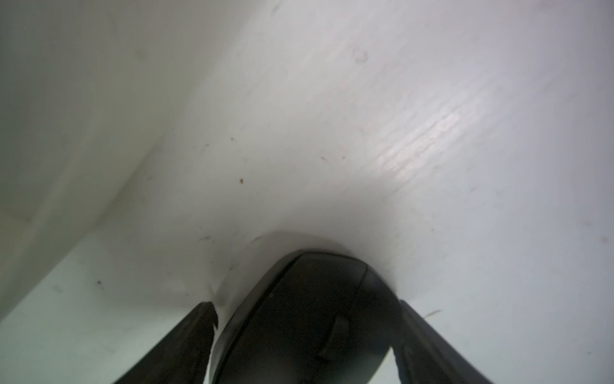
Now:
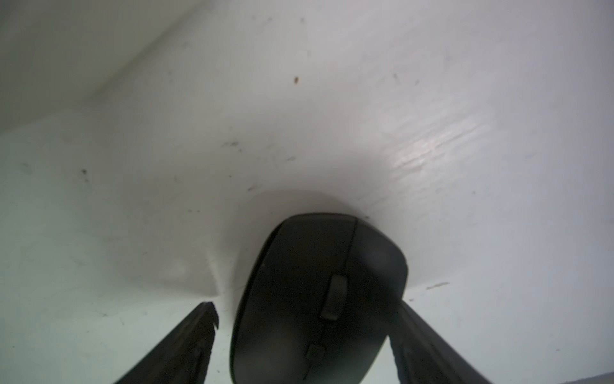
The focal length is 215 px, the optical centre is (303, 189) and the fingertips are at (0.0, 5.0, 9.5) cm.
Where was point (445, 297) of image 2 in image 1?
[442, 323]
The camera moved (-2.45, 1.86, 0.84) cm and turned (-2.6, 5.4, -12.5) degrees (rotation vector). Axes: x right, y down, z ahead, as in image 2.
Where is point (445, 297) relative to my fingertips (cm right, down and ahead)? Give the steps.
In image 1: (442, 323)
Lens distortion: small
With the camera's turn undone = (442, 323) rotated by (2.6, -5.4, 12.5) degrees = (383, 327)
Disparity in x = 383 - 445 = -62 px
Pixels from centre = 383 - 303 = 80 px
Depth = (focal length * move right - pixels from centre * move ahead) / disparity = (215 * (-2.45) - 80 * 0.84) / (-62) = (-526.75 - 67.2) / (-62) = -593.95 / (-62) = 9.6 cm
Right of the camera: about 6.3 cm
Down from the camera: about 4.5 cm
From the fingertips = (right, down, depth) - fingertips = (6.3, 4.5, 9.6) - (0.0, 5.0, 9.5) = (6.3, -0.5, 0.1) cm
Between the fingers? no
